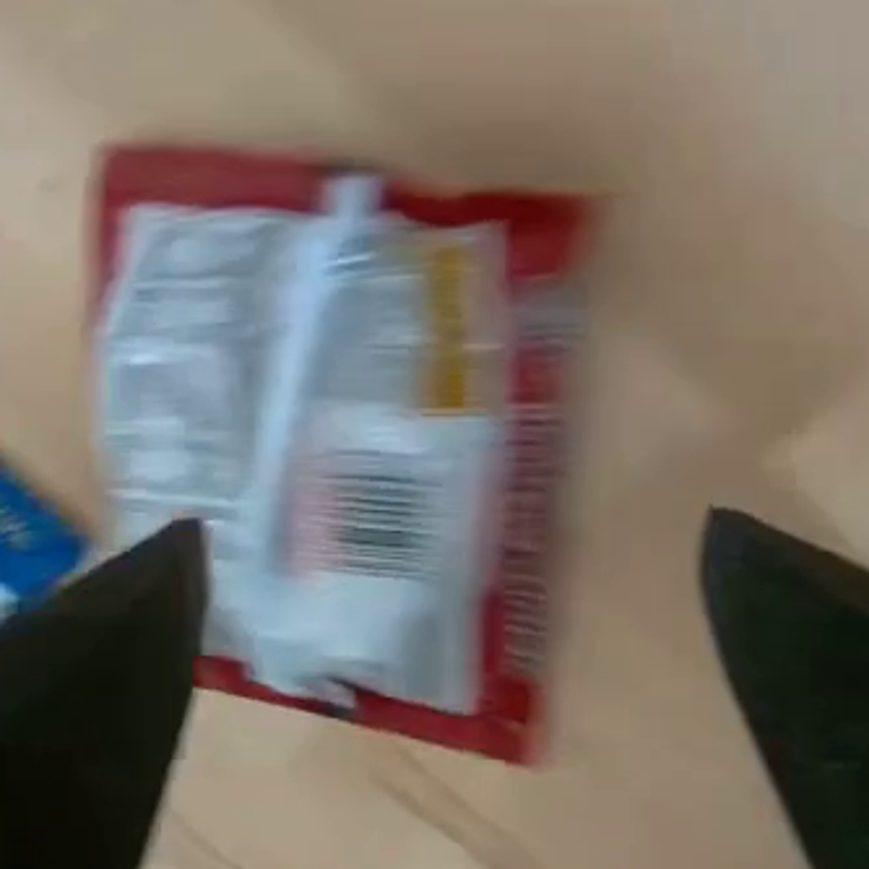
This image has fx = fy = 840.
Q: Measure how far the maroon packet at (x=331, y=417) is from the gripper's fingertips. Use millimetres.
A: 103
